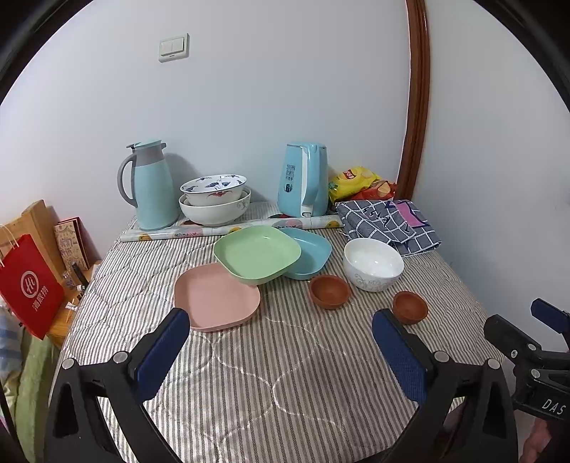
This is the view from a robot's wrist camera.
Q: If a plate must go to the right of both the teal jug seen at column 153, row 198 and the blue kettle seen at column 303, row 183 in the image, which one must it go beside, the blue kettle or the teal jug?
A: the blue kettle
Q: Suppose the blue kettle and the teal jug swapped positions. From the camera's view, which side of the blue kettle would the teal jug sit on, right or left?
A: right
